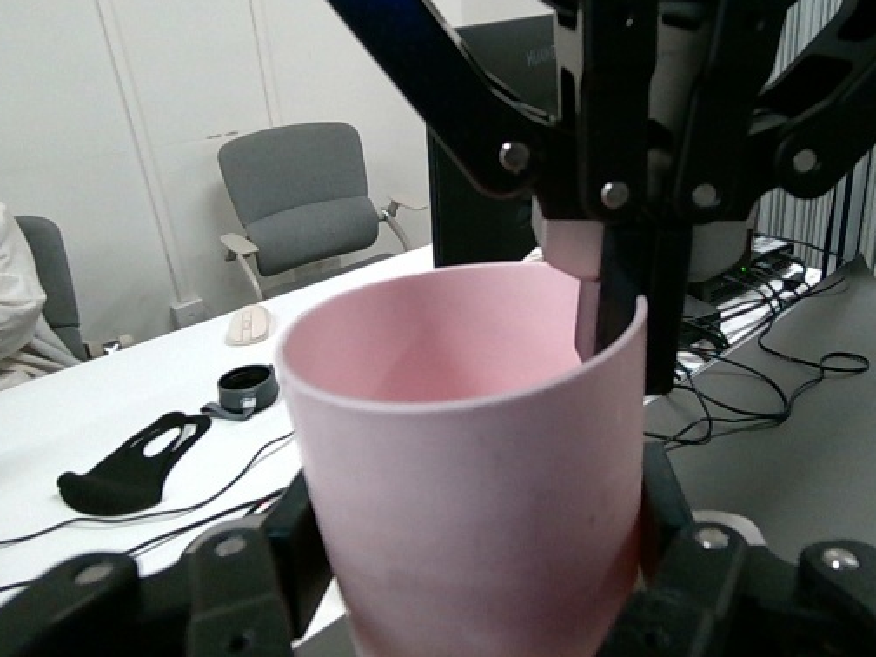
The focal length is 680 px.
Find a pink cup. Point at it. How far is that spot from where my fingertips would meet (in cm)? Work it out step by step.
Where the fingertips would meet: at (493, 501), depth ≈ 16.4 cm
Pink cup: at (473, 456), depth ≈ 9.6 cm
Ahead = object depth − fingertip depth = 9.6 − 16.4 = -6.8 cm
Right of the fingertips ≈ 0.2 cm
Down from the fingertips ≈ -3.3 cm
Straight-line distance = √(ahead² + right² + down²) = √((-6.8)² + 0.2² + (-3.3)²) = 7.6 cm
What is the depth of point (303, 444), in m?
0.109
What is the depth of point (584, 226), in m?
0.133
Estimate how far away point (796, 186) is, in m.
0.135
